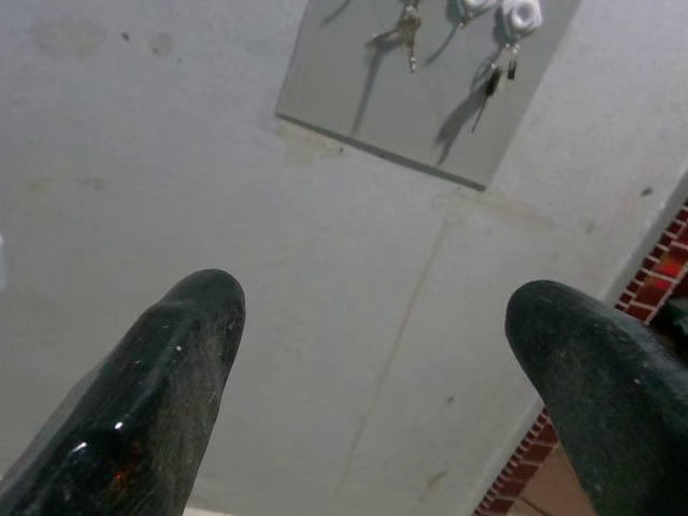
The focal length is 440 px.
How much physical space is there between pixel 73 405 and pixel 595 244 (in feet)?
2.189

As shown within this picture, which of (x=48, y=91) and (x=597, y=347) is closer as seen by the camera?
(x=597, y=347)

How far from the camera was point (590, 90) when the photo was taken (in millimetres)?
508

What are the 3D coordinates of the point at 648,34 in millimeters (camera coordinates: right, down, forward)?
(334, -248, 484)

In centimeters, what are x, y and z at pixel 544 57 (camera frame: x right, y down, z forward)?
(21.9, -22.3, 48.5)

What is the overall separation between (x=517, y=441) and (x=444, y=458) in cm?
13.5

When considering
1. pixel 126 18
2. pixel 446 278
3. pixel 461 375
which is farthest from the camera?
pixel 461 375

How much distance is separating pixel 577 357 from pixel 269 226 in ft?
1.686

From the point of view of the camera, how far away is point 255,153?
523 mm

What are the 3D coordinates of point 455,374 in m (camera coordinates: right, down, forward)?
(0.172, 0.187, 0.700)

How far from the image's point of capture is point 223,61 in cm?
47.7

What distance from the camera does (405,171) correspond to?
54.0 centimetres

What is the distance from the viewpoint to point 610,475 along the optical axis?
69 millimetres

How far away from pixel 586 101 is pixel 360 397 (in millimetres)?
526

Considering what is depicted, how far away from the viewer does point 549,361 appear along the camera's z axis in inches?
3.38

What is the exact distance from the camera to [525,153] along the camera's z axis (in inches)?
21.12

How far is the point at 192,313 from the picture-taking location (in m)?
0.077

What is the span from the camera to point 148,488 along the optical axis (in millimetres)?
61

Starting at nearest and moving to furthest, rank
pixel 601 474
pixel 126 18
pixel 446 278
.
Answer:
pixel 601 474
pixel 126 18
pixel 446 278

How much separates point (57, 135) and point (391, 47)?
0.396 meters

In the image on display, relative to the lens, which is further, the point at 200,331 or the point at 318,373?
the point at 318,373

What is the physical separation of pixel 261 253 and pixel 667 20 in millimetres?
540

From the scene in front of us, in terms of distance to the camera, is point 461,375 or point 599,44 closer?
point 599,44
